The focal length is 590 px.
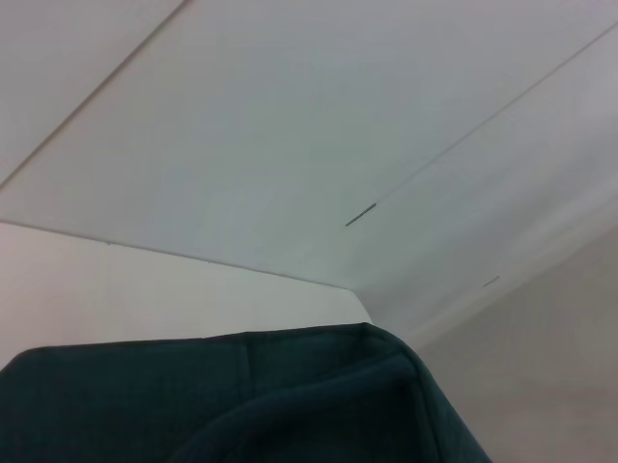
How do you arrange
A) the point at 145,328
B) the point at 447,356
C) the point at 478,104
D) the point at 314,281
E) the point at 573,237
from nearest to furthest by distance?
1. the point at 145,328
2. the point at 478,104
3. the point at 314,281
4. the point at 573,237
5. the point at 447,356

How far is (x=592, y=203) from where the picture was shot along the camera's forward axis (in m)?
1.15

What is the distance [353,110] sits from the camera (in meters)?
0.47

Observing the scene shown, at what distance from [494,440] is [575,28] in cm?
136.0

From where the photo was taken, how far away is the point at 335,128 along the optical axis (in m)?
0.48

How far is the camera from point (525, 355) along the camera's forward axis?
1631 mm

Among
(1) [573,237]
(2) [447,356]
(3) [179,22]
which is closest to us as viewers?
(3) [179,22]

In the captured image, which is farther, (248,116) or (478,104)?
(478,104)

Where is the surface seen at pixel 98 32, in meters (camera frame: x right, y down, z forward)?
(-0.105, -0.104, 0.305)

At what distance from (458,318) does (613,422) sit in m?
0.47

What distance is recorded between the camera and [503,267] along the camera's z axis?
1280 mm

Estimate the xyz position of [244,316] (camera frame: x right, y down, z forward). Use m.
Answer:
(-0.057, 0.082, 0.579)

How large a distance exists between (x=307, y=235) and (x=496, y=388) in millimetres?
1217

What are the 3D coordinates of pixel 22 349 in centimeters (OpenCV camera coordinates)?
(-16.2, 6.7, 34.5)

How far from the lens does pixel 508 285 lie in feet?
5.06

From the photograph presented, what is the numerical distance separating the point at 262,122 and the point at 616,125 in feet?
1.99

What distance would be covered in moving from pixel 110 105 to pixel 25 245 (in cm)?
12.0

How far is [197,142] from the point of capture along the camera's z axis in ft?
1.36

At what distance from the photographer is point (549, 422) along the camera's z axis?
1.59m

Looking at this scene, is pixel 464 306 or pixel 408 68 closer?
pixel 408 68

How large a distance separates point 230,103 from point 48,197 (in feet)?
0.44

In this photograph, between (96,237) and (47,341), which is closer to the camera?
(47,341)

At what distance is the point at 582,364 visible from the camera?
62.08 inches
